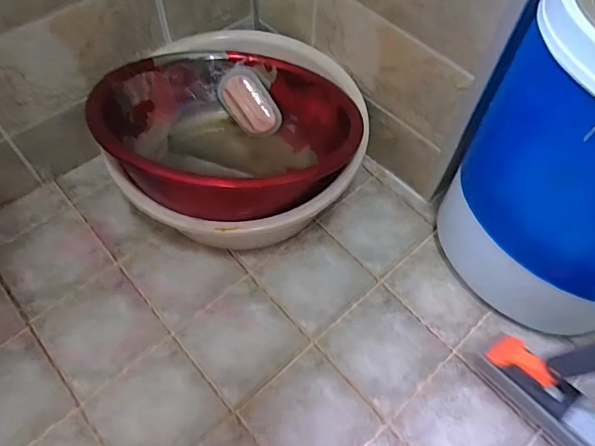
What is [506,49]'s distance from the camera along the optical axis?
1.781ft

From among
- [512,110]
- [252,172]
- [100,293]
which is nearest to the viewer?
[512,110]

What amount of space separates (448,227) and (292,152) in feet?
0.950

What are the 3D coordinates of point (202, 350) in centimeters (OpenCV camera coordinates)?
(-13.9, 18.6, 68.2)

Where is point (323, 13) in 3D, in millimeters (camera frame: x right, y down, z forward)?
(43, -339, 739)

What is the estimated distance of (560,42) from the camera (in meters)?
0.417

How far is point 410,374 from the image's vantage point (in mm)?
678

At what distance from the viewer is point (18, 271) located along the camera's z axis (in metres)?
0.729

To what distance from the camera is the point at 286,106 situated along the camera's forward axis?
0.853 metres

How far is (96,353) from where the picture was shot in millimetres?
673

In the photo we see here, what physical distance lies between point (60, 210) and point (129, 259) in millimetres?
160

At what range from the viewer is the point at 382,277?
2.462 feet

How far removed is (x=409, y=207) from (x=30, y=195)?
25.85 inches

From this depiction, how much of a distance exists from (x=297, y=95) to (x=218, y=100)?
143mm

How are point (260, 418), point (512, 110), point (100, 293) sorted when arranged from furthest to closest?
point (100, 293)
point (260, 418)
point (512, 110)

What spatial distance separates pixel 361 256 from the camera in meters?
0.769

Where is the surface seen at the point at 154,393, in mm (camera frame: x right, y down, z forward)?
(-199, 237, 650)

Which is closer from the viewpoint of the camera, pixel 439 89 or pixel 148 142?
pixel 439 89

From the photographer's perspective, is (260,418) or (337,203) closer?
(260,418)

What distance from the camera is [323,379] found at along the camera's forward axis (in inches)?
26.39

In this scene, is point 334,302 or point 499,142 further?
point 334,302

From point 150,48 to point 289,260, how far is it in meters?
0.421

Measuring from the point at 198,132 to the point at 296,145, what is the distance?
0.569 ft
